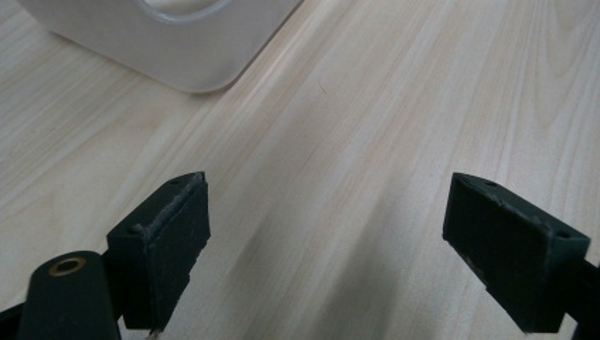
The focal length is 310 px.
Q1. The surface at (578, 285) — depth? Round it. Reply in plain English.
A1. Close to 6 centimeters.

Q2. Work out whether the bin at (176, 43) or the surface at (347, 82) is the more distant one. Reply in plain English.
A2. The surface at (347, 82) is the more distant one.

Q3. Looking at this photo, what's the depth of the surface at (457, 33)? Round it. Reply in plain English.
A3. It's about 19 centimeters away.

